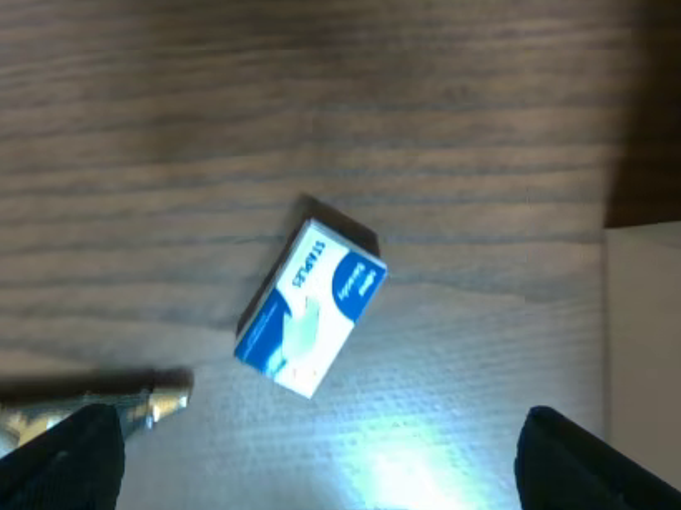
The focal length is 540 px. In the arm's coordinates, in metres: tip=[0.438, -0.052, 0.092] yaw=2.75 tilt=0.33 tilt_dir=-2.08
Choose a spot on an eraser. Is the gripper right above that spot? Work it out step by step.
Eraser: pixel (329, 276)
Going straight down, the gripper lands at: (303, 312)
Error right in the image ≈ 0.009 m
Error up in the image ≈ 0.012 m
Image right, in the arm's axes = (cos(yaw), sin(yaw)) = (cos(2.75), sin(2.75)) = (-0.924, 0.382)
Image up, in the arm's axes = (-sin(yaw), cos(yaw)) = (-0.382, -0.924)
Move = error right × image right + error up × image up = 0.009 × (-0.924, 0.382) + 0.012 × (-0.382, -0.924) = (-0.013, -0.008) m
Target = tip + move = (0.438, -0.052) + (-0.013, -0.008) = (0.425, -0.060) m
Distance to move = √((-0.013)² + (-0.008)²) = 0.015 m
Lined up (within 0.02 m)? 0.015 < 0.02, so yes
